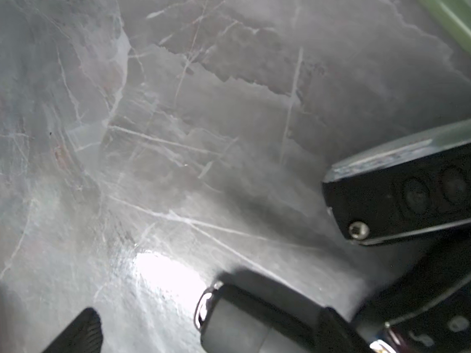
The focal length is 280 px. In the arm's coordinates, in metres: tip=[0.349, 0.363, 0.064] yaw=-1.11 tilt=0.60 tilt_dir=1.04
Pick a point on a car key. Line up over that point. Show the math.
Car key: pixel (258, 341)
Where the gripper would land: (234, 274)
Offset right in the picture ≈ 0.013 m
Offset up in the picture ≈ -0.022 m
Picture right, in the arm's axes = (cos(yaw), sin(yaw)) = (cos(-1.11), sin(-1.11)) = (0.445, -0.896)
Picture up, in the arm's axes = (-sin(yaw), cos(yaw)) = (0.896, 0.445)
Move = offset right × picture right + offset up × picture up = 0.013 × (0.445, -0.896) + (-0.022) × (0.896, 0.445) = (-0.014, -0.021) m
New position = tip + move = (0.349, 0.363) + (-0.014, -0.021) = (0.335, 0.342) m
Distance to move = √((-0.014)² + (-0.021)²) = 0.025 m
Lined up already (within 0.02 m)? 0.025 ≥ 0.02, so no
